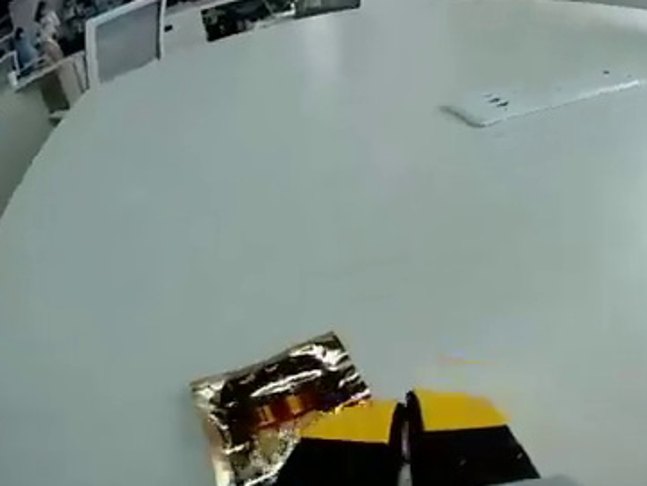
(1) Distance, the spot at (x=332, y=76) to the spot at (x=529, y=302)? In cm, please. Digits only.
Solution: 31.2
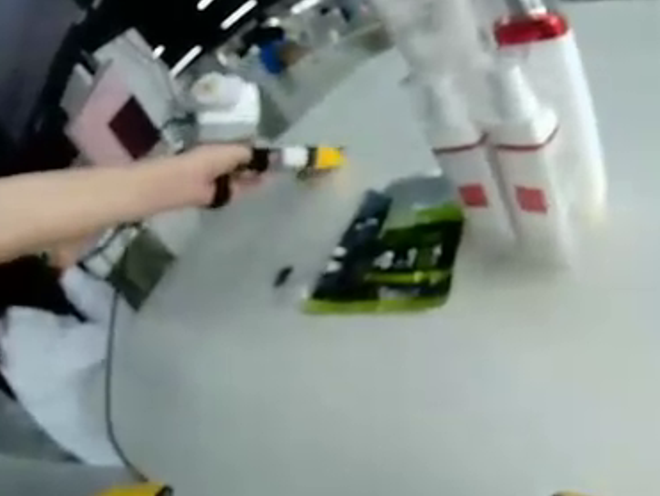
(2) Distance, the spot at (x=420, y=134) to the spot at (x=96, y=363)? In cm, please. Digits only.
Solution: 62.0
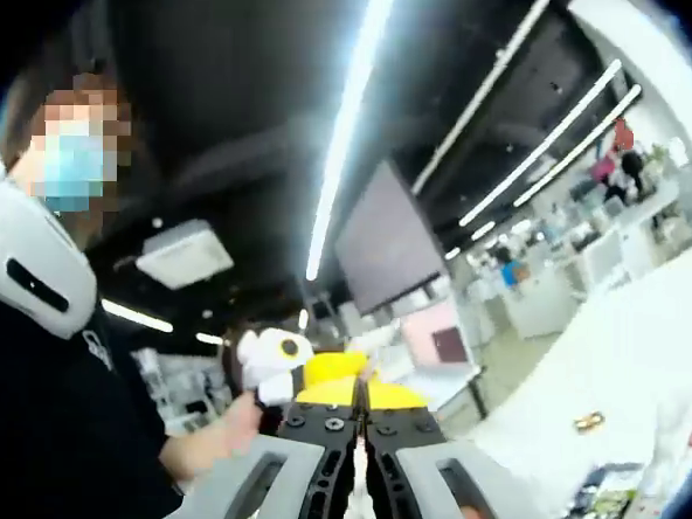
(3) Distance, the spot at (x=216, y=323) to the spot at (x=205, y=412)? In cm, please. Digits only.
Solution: 205.6
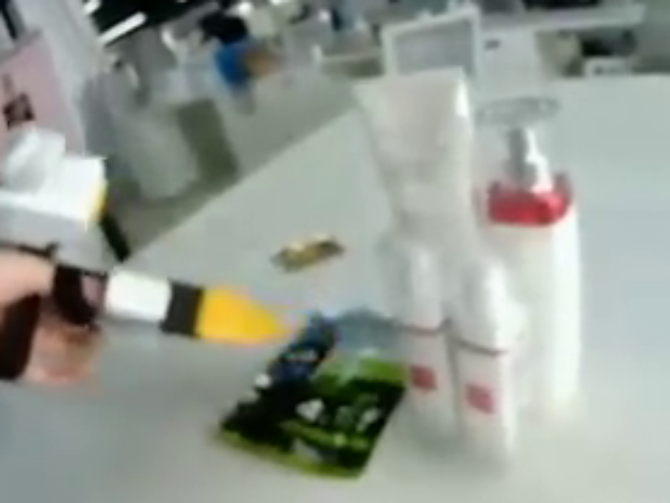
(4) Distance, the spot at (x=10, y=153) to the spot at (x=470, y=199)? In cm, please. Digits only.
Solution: 24.7
